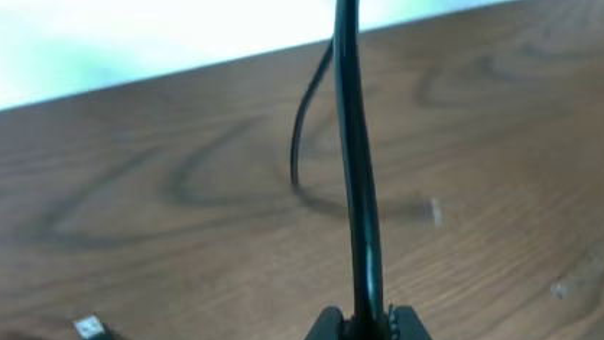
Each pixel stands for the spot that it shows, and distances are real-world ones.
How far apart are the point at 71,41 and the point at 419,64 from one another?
1.008 ft

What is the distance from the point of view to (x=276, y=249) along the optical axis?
36.5 cm

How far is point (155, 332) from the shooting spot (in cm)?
32.8

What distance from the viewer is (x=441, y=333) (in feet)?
1.161

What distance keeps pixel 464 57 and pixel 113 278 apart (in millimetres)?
390

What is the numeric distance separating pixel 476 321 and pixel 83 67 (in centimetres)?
36.2

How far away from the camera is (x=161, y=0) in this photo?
349 mm

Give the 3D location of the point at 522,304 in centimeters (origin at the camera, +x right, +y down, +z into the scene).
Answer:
(18.6, 11.4, 37.4)

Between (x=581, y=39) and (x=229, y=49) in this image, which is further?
(x=581, y=39)

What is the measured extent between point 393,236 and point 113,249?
0.209 metres

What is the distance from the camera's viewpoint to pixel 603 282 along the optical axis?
1.293ft

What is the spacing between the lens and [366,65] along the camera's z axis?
460mm

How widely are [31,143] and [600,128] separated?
538 millimetres

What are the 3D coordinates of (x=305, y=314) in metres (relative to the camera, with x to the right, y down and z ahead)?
(0.004, 0.105, 0.346)

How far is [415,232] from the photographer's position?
1.276 feet

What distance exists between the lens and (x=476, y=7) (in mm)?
527

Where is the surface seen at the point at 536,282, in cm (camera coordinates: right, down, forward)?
(20.4, 9.9, 38.5)

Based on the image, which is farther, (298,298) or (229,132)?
(229,132)

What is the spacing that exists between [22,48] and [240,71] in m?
0.160

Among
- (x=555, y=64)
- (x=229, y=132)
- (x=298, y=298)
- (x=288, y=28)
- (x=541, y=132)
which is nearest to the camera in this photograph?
(x=298, y=298)

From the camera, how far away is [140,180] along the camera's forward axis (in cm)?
37.4

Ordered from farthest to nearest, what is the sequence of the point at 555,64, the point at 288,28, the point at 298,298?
the point at 555,64, the point at 288,28, the point at 298,298

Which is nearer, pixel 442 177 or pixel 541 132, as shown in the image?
pixel 442 177
